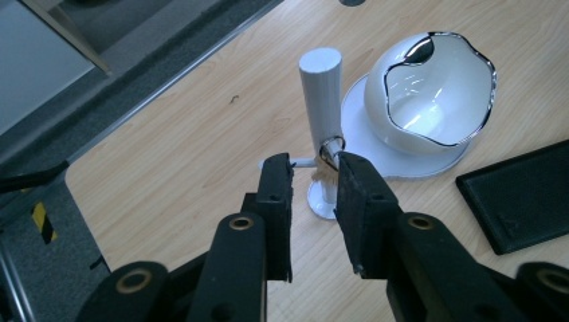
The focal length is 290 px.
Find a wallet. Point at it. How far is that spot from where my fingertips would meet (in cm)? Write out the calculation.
Where the fingertips would meet: pixel (311, 177), depth ≈ 11.2 cm
Wallet: pixel (514, 191), depth ≈ 32.1 cm
Forward = object depth - fingertip depth = 32.1 - 11.2 = 20.9 cm
Right of the fingertips ≈ 24.8 cm
Down from the fingertips ≈ 2.8 cm
Straight-line distance = √(forward² + right² + down²) = √(20.9² + 24.8² + 2.8²) = 32.6 cm
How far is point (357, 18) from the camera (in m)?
0.465
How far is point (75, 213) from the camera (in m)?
1.088
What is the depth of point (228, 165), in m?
0.404
